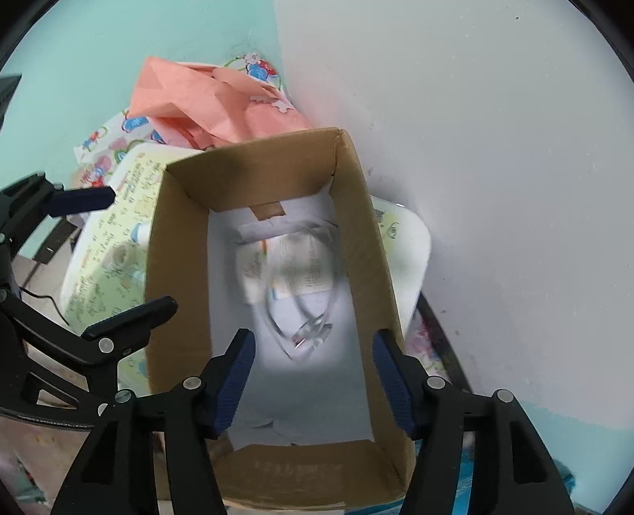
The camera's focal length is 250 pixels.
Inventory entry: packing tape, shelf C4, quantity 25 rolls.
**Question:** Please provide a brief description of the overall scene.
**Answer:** An open container holding a coiled pale cable is seen from above, with black gripper parts reaching in from the edges of the view. Crumpled pink material and colourfully printed items lie around it. A pale surface and patches of light turquoise form the surroundings.

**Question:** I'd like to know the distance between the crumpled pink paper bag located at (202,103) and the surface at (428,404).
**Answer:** 13.9 inches

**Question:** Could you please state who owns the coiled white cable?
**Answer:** The photo does not show who owns the cable.

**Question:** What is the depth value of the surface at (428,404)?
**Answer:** 2.5 inches

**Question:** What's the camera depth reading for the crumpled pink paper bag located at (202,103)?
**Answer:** 9.7 inches

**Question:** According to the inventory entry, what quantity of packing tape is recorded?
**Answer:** 25 rolls

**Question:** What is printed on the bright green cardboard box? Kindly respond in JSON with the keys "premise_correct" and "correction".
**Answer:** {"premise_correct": false, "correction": "The cardboard box is brown, not bright green."}

